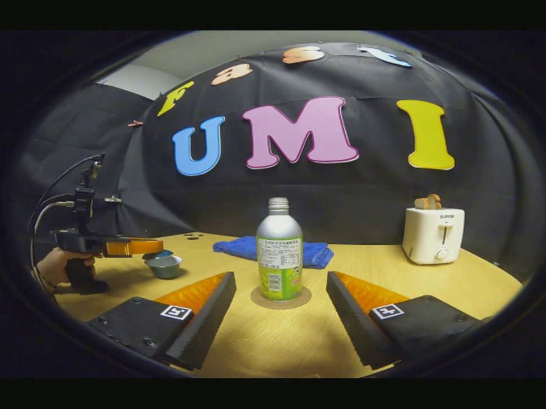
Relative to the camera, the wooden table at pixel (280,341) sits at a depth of 14.1 cm.
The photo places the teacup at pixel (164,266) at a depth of 28.3 cm.
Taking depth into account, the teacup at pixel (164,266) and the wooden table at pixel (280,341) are 25.3 cm apart.
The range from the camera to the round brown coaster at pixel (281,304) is 21.8 cm.
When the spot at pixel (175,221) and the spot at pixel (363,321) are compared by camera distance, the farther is the spot at pixel (175,221).
